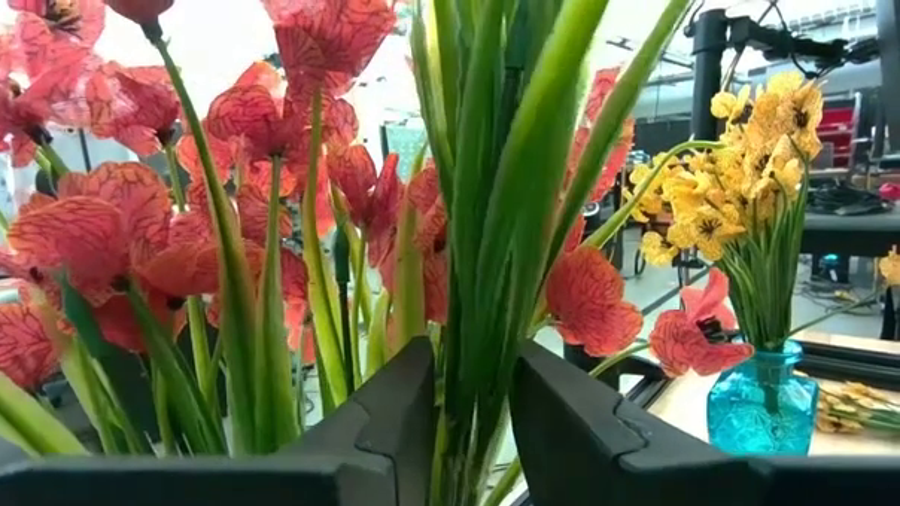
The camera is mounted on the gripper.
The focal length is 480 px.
Query: depth of the red-orange flower at pixel 596,320
In cm, please.
Result: 11.7 centimeters.
Query: depth of the blue vase
In cm, please.
Result: 36.3 centimeters.
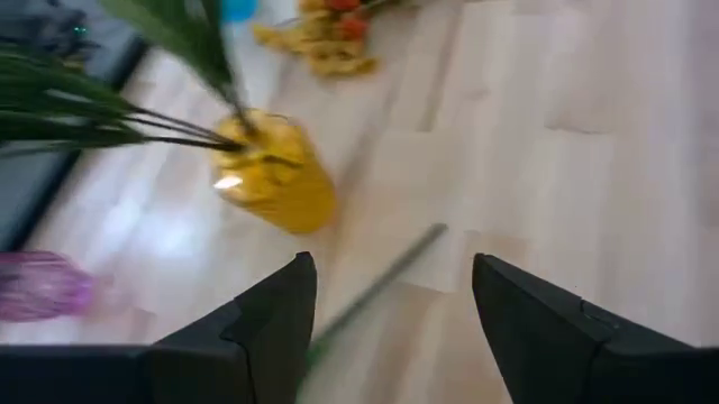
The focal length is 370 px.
Query: depth of the yellow vase
In cm, please.
Result: 23.9 centimeters.
